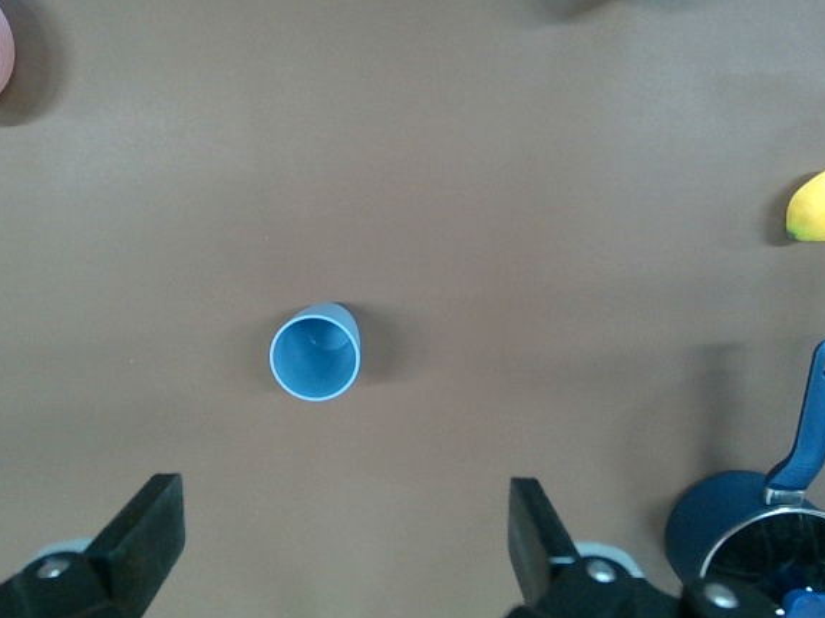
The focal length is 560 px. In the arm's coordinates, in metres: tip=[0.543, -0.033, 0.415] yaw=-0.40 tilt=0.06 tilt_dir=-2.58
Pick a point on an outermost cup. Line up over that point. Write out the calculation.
Outermost cup: at (316, 352)
Where the gripper would land: (386, 280)
Error right in the image ≈ -0.075 m
Error up in the image ≈ -0.073 m
Image right, in the arm's axes = (cos(yaw), sin(yaw)) = (cos(-0.40), sin(-0.40)) = (0.921, -0.389)
Image up, in the arm's axes = (-sin(yaw), cos(yaw)) = (0.389, 0.921)
Move = error right × image right + error up × image up = -0.075 × (0.921, -0.389) + (-0.073) × (0.389, 0.921) = (-0.097, -0.038) m
Goal = tip + move = (0.543, -0.033) + (-0.097, -0.038) = (0.446, -0.071) m
Length of the move = √((-0.097)² + (-0.038)²) = 0.104 m
Lined up before moving (within 0.02 m)? 0.104 ≥ 0.02, so no
